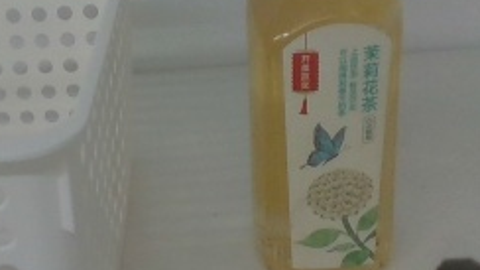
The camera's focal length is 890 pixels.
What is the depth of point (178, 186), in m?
0.494
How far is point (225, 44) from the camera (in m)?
0.629
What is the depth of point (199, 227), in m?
0.457
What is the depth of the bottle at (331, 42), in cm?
36.0
